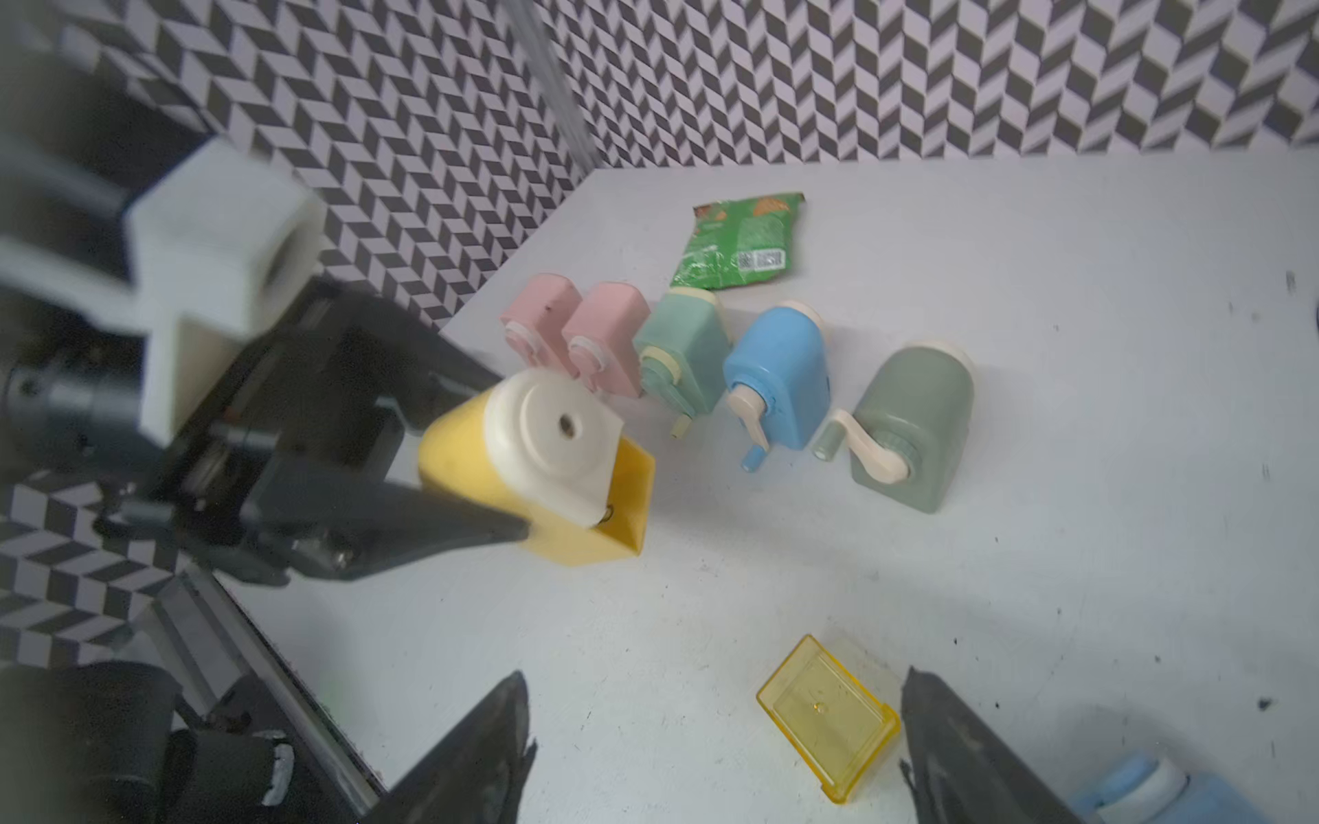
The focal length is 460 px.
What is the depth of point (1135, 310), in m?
0.338
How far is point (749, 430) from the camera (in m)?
0.329
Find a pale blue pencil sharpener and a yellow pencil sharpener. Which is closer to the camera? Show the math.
Pale blue pencil sharpener: pixel (776, 375), depth ≈ 30.1 cm
Yellow pencil sharpener: pixel (529, 450), depth ≈ 16.1 cm
Compare the depths: 16.1 < 30.1
Closer to the camera: yellow pencil sharpener
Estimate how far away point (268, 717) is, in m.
0.353
